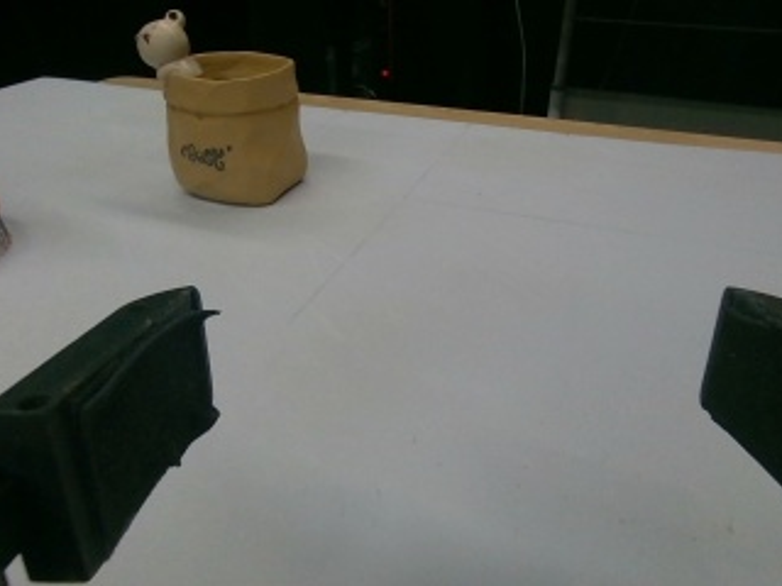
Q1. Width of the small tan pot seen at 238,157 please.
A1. 7.6 centimetres

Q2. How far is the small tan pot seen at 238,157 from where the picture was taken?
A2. 30.9 centimetres

